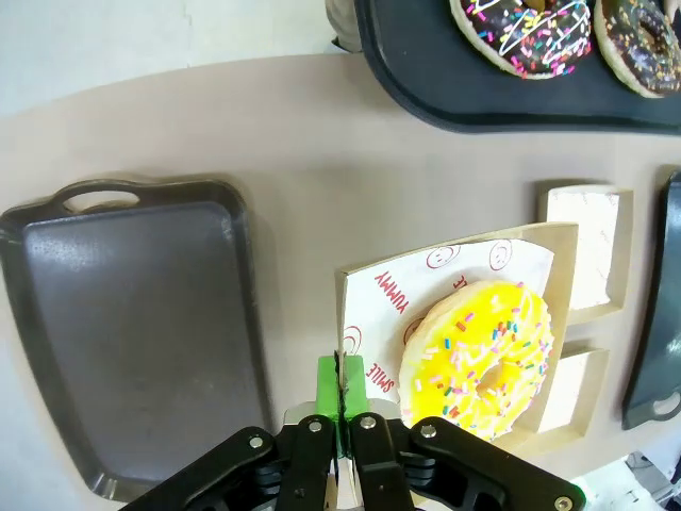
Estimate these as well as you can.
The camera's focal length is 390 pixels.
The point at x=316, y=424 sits 10.3 cm from the camera.
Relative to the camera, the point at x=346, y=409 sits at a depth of 11.4 cm.
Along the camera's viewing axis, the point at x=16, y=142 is 28.7 cm out.
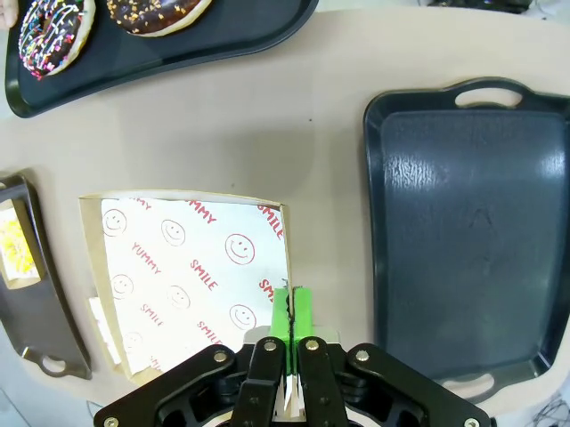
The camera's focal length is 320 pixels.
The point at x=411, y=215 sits 33.0 cm from the camera.
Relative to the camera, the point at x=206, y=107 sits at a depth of 33.8 cm.
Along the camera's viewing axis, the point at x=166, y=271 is 16.4 cm out.
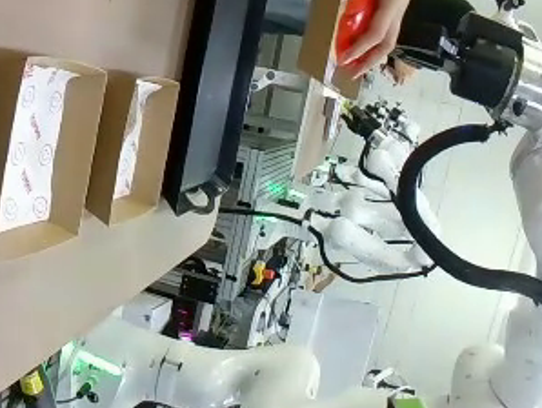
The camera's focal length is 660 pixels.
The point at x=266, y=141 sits 287.5 cm from the camera.
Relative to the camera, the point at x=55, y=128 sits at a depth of 51.7 cm.
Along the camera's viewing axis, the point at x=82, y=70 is 50.0 cm out.
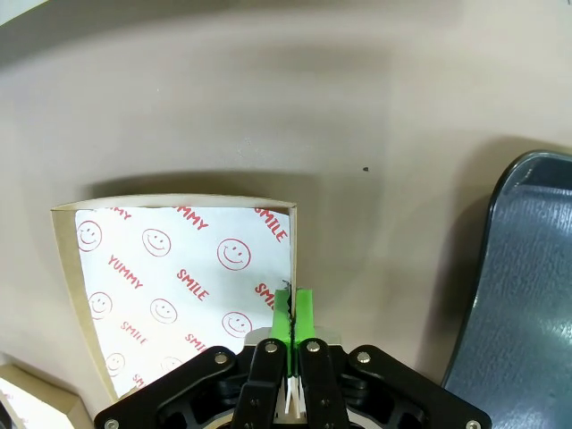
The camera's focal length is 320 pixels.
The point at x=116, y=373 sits 17.4 cm from the camera.
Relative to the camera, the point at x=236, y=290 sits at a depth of 15.6 cm.
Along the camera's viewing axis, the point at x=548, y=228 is 14.3 cm out.
